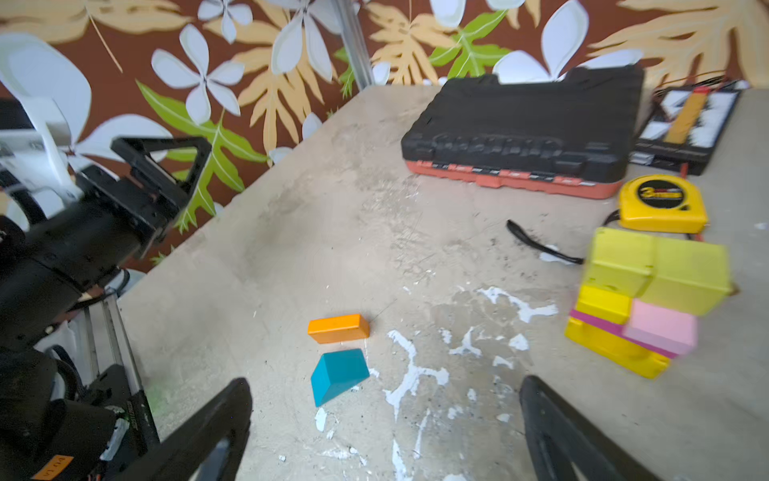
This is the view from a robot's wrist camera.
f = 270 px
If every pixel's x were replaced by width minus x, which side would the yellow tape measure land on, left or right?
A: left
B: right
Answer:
A
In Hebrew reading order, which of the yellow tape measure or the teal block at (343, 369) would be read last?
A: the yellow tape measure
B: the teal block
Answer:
B
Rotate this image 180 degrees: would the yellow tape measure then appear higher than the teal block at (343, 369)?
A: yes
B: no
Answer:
B
